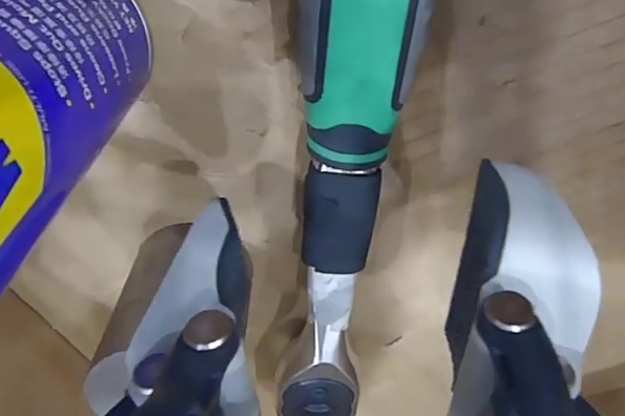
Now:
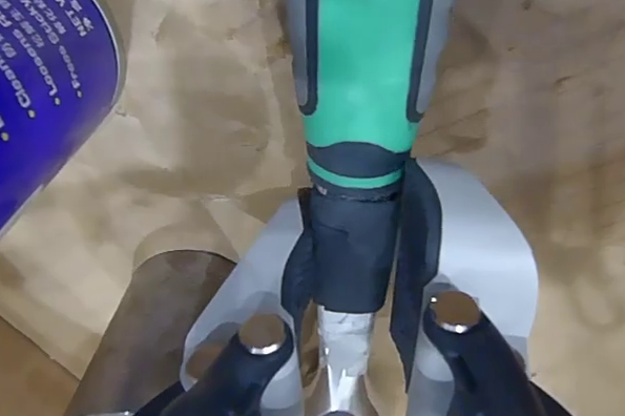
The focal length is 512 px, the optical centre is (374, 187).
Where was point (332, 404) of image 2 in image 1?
[317, 358]
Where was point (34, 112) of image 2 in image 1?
[106, 89]
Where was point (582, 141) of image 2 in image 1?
[524, 131]
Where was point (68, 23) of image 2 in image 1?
[122, 22]
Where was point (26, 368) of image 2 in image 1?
[31, 333]
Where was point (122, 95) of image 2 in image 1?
[148, 83]
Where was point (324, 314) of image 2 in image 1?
[313, 275]
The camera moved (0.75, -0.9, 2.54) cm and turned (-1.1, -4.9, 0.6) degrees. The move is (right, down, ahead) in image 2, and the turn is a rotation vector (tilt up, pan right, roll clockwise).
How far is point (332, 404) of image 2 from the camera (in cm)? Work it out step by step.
Match in image 1: (317, 358)
Lens distortion: small
Corrected for the turn = (317, 358) rotated by (1.1, 4.9, -0.6) degrees = (363, 347)
Disparity in y = 347 − 404 = -57 px
Pixels from centre = 347 − 187 = 160 px
Depth = (focal length × move down − pixels from centre × move ahead) ÷ disparity = (512 × (-0.9) − 160 × 2.54) ÷ (-57) = (-460.8 − 406.4) ÷ (-57) = -867.2 ÷ (-57) = 15.2 cm
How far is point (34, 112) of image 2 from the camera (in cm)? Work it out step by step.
Match in image 1: (106, 89)
Lens distortion: small
Corrected for the turn = (106, 89) rotated by (1.1, 4.9, -0.6) degrees = (158, 85)
Disparity in x = 158 − 34 = 124 px
Pixels from centre = 158 − 374 = -216 px
Depth = (focal length × move right − pixels from centre × move ahead) ÷ disparity = (512 × 0.75 − (-216) × 2.54) ÷ 124 = (384 − (-548.64)) ÷ 124 = 932.64 ÷ 124 = 7.5 cm
